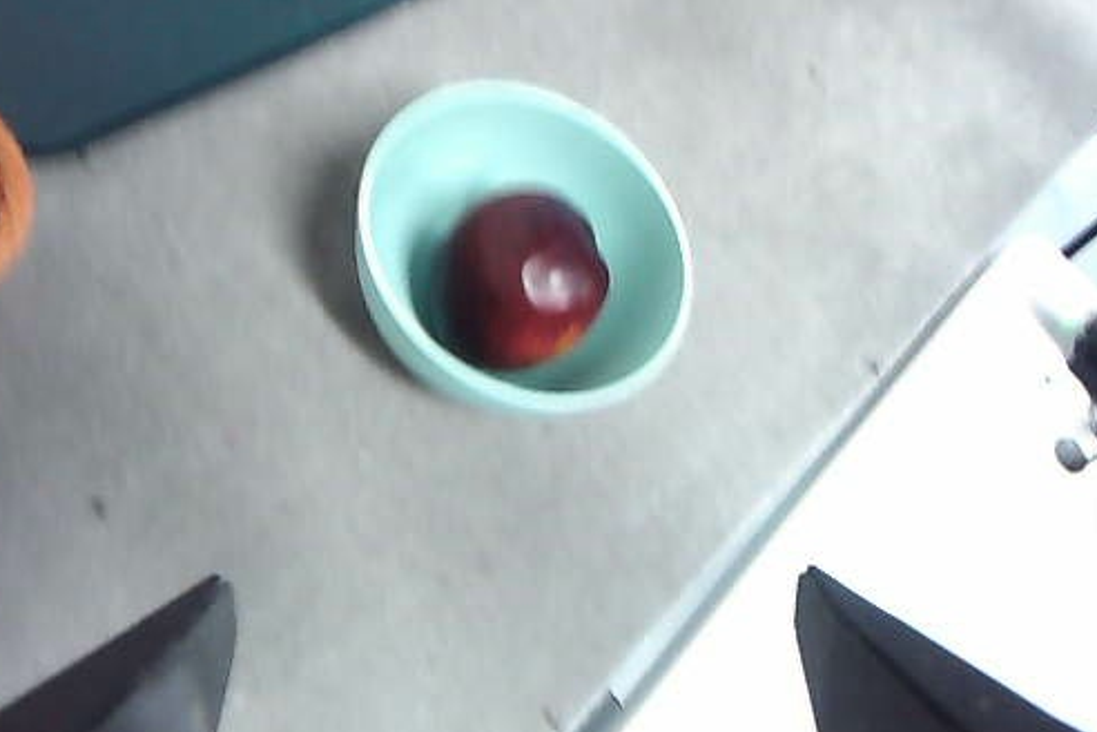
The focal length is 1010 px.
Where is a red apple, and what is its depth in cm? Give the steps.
Position in the image: (525, 266)
Edge pixels: (527, 193), (527, 364)
Size in the image = 364 − 193 = 171 px
True size ≈ 5.8 cm
Distance = focal length × true size / size in the image = 1010 × 5.8 / 171 = 34.3 cm
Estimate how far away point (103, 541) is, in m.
0.30
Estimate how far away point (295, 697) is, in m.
0.31
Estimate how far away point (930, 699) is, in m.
0.09
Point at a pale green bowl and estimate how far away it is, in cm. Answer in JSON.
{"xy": [473, 141], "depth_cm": 37.2}
